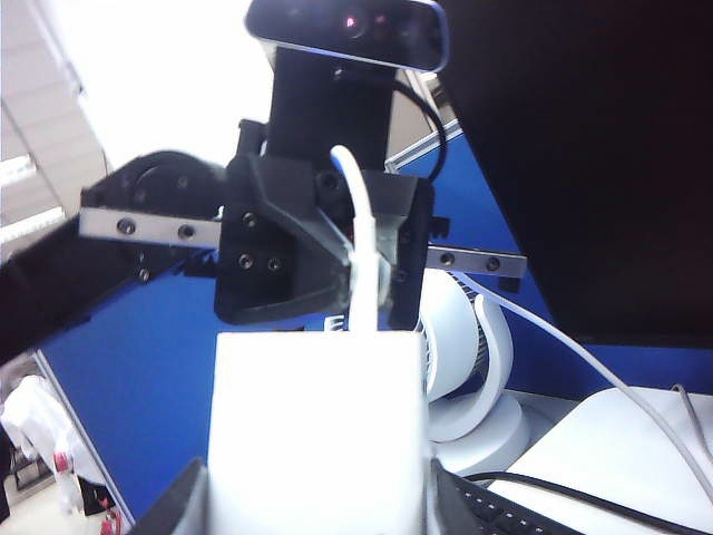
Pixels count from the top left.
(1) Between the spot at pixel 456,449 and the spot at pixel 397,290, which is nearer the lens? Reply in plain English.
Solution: The spot at pixel 397,290, I think.
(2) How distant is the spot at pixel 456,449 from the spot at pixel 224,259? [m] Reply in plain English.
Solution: That's roughly 0.601 metres.
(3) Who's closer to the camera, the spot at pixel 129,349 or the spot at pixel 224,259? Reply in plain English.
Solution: The spot at pixel 224,259 sits closer.
